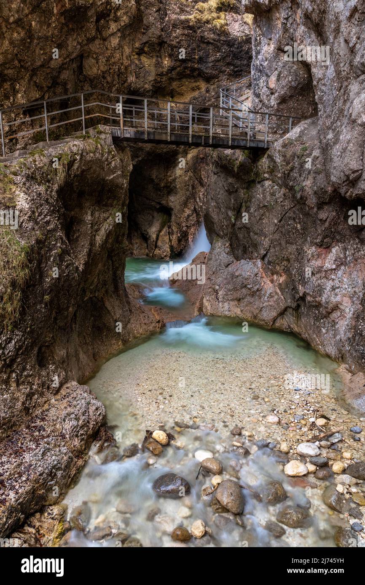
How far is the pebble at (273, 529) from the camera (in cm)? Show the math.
Endpoints: (266, 521), (282, 536)
Actual span ≈ 35.8 cm
Span in pixels = √((282 − 266)² + (536 − 521)²) = 22 px
Focal length ≈ 360 px
Depth = focal length × actual span / span in pixels = 360 × 35.8 / 22 = 585.8 cm
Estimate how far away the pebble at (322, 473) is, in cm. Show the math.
Endpoints: (313, 474), (332, 474)
Actual span ≈ 34.3 cm
Span in pixels = 332 − 313 = 19 px
Depth = focal length × actual span / span in pixels = 360 × 34.3 / 19 = 649.9 cm
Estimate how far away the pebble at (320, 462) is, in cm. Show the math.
Endpoints: (309, 460), (328, 462)
Actual span ≈ 37.8 cm
Span in pixels = √((328 − 309)² + (462 − 460)²) = 19 px
Depth = focal length × actual span / span in pixels = 360 × 37.8 / 19 = 716.2 cm
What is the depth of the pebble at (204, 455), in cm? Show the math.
Endpoints: (194, 458), (210, 452)
Actual span ≈ 34.7 cm
Span in pixels = √((210 − 194)² + (458 − 452)²) = 17 px
Depth = focal length × actual span / span in pixels = 360 × 34.7 / 17 = 734.8 cm
